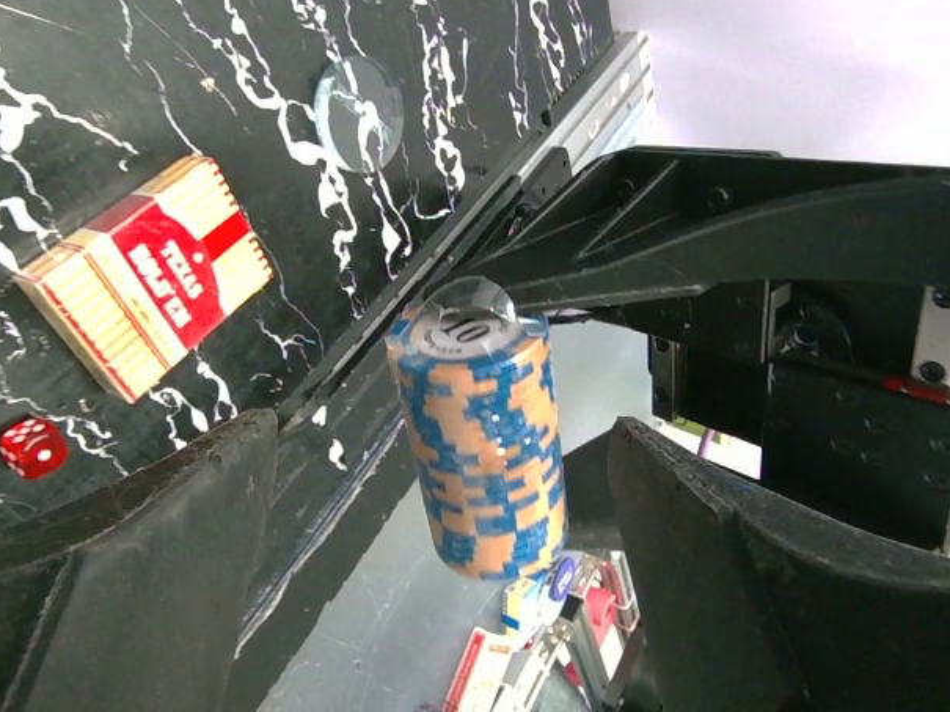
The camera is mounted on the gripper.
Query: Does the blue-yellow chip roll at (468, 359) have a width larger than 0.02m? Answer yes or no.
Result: Yes.
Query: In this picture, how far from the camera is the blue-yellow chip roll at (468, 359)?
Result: 0.154m.
